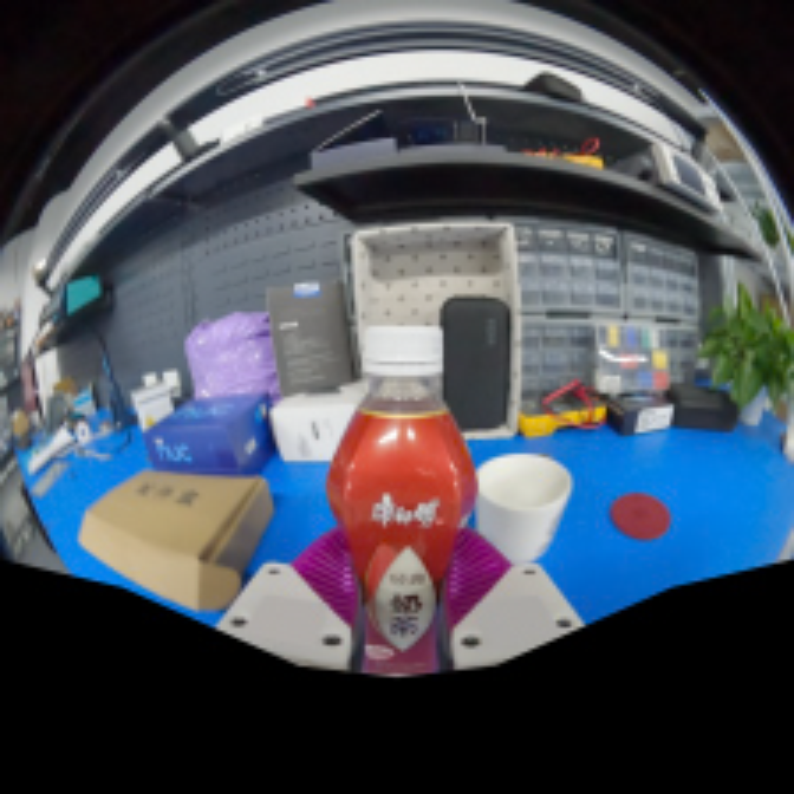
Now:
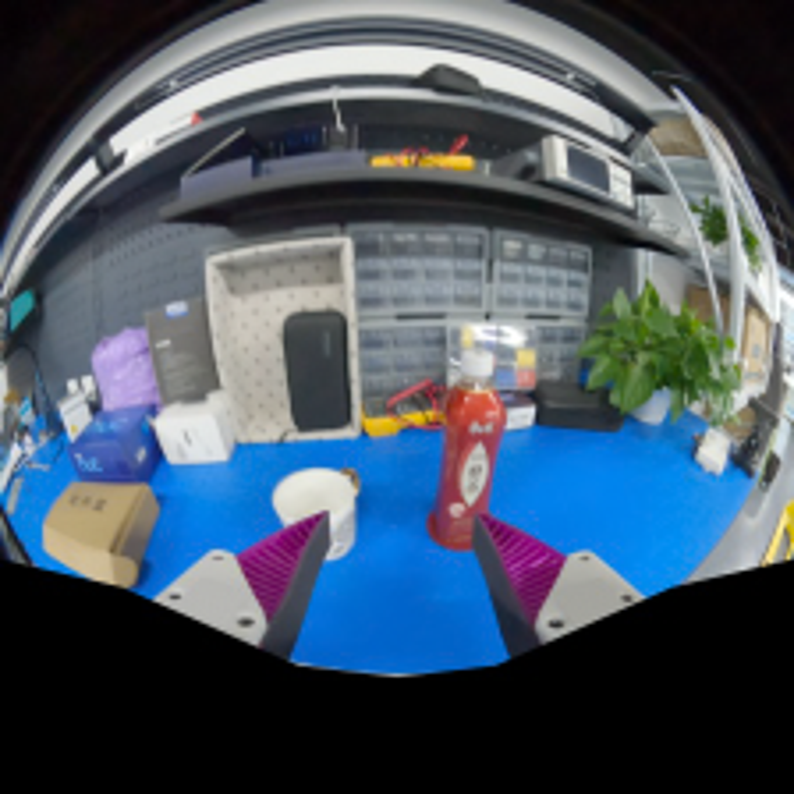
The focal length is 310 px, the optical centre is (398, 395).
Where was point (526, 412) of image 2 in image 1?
[665, 412]
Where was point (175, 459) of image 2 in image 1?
[293, 455]
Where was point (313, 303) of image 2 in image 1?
[467, 292]
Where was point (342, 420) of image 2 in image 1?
[497, 418]
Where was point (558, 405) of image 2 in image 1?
[691, 405]
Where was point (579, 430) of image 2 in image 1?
[704, 431]
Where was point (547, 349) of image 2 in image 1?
[670, 353]
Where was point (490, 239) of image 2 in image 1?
[621, 240]
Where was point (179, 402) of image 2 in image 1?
[302, 392]
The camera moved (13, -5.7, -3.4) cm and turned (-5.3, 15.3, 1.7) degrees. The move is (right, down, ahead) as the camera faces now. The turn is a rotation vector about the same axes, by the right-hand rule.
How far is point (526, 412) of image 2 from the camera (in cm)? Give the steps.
Same point in image 1: (665, 412)
Lens distortion: too large to triangulate
Estimated depth: about 56.6 cm
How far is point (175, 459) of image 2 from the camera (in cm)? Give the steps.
Same point in image 1: (293, 455)
Lens distortion: too large to triangulate
Estimated depth: about 46.4 cm
